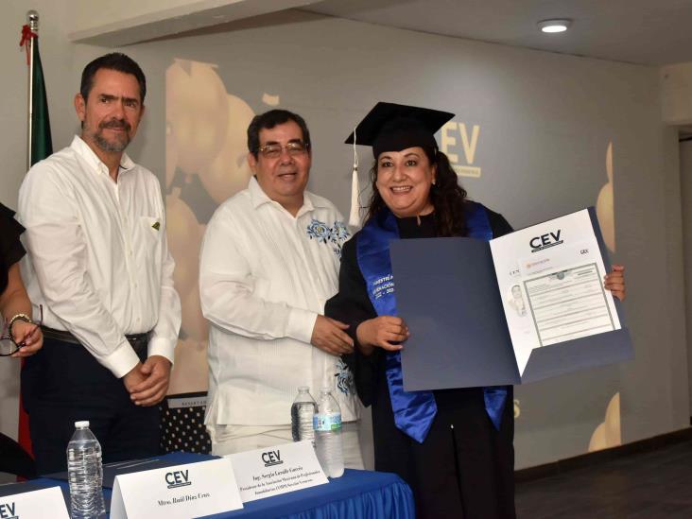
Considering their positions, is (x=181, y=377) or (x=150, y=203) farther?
(x=181, y=377)

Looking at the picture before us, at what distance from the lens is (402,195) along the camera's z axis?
2980 mm

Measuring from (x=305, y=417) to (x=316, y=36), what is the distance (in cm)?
324

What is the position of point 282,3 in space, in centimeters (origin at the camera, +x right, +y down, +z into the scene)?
(-25, -101, 383)

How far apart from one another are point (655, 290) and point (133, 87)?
5.63 meters

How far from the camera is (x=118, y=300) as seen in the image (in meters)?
2.97

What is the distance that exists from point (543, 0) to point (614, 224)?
2.38 metres

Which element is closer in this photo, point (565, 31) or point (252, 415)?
point (252, 415)

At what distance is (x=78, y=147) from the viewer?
305cm

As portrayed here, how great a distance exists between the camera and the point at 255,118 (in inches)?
135

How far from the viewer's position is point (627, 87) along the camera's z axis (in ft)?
24.7

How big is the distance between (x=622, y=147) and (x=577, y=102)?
0.62 m

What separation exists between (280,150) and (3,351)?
116 centimetres

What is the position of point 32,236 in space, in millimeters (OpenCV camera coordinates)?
(-933, -68, 2893)

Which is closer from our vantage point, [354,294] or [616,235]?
[354,294]

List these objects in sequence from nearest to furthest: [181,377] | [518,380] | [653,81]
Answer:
[518,380] → [181,377] → [653,81]

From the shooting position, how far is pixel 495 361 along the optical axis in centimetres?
274

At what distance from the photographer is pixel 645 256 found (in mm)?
7609

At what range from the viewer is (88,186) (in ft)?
9.82

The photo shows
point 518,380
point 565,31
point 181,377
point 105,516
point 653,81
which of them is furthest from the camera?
point 653,81

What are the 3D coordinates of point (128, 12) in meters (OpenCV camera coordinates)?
(-0.91, -1.03, 4.07)

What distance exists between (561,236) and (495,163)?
3.90 meters

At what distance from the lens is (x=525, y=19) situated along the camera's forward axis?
19.4ft
